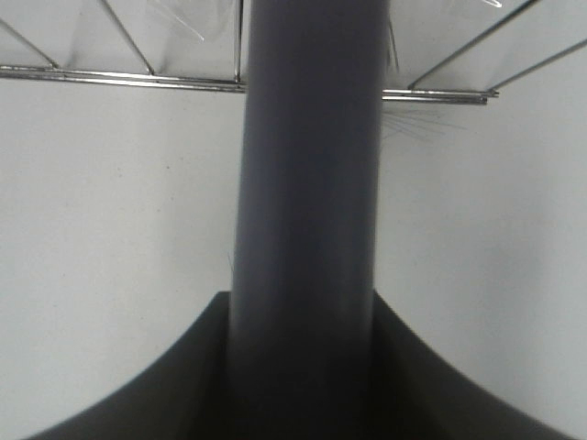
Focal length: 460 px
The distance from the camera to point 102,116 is 20.2 cm.
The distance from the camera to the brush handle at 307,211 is 9.6 cm.
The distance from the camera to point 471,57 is 21.9 cm.
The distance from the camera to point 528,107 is 22.3 cm.
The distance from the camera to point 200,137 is 20.7 cm.
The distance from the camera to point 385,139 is 21.7 cm.
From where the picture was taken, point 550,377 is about 23.1 cm away.
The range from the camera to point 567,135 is 22.6 cm.
